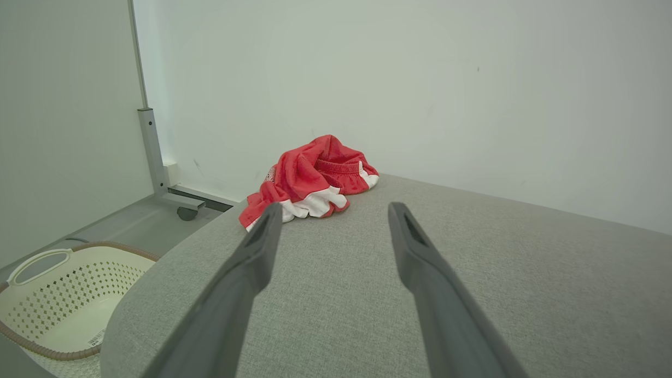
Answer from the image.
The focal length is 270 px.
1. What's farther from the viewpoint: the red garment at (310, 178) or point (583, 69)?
That's point (583, 69).
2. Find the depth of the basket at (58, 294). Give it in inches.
It's roughly 21.4 in from the lens.
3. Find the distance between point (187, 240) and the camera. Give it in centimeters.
Close to 35.6 cm.
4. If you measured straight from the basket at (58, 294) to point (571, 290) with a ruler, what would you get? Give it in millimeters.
That's roughly 892 mm.
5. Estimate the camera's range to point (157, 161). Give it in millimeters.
It's roughly 945 mm from the lens.
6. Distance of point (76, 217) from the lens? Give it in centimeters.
72.4 cm or so.
